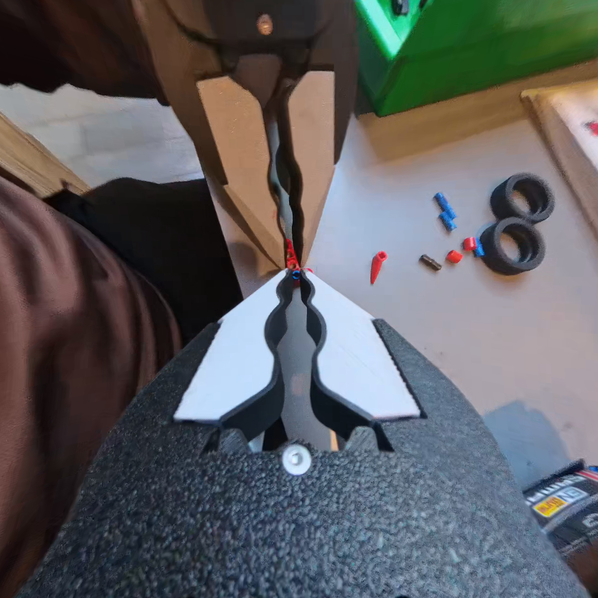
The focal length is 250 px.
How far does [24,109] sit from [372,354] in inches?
58.14

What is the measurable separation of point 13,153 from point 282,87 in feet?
2.250

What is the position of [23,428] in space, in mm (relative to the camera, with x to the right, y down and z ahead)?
(-129, 61, 118)

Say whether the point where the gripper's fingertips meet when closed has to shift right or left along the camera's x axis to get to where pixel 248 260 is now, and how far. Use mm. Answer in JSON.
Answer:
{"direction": "left", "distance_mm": 34}

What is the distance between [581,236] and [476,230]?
0.095 m

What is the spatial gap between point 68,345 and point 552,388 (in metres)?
0.320

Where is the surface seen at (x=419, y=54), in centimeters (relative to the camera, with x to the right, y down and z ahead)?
(7.8, -15.8, 16.2)

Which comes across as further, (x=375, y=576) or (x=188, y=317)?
(x=188, y=317)

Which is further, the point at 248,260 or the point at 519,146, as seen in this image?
the point at 519,146

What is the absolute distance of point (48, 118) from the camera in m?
0.904

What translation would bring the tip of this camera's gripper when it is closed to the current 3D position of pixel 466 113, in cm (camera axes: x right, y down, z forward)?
(14.9, -15.0, 7.0)

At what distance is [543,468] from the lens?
0.167 m

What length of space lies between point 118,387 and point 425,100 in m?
0.326

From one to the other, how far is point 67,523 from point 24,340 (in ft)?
0.426

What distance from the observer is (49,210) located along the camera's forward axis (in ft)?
0.581

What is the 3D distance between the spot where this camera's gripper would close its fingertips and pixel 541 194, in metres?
0.210

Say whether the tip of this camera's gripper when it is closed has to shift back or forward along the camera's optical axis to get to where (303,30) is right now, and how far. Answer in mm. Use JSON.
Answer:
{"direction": "back", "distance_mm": 47}

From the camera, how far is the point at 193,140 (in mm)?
113

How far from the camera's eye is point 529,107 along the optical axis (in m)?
0.230

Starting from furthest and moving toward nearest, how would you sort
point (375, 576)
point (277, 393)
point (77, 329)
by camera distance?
1. point (77, 329)
2. point (277, 393)
3. point (375, 576)

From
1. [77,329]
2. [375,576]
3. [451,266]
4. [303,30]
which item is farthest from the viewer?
[451,266]

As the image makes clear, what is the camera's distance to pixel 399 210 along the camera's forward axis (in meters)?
0.196

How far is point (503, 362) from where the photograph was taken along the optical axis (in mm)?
179

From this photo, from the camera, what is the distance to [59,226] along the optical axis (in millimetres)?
175

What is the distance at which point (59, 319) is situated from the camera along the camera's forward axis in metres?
0.147

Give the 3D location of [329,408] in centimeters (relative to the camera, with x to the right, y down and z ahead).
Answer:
(0.9, 3.1, 7.1)

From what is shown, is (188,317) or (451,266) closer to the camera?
(451,266)
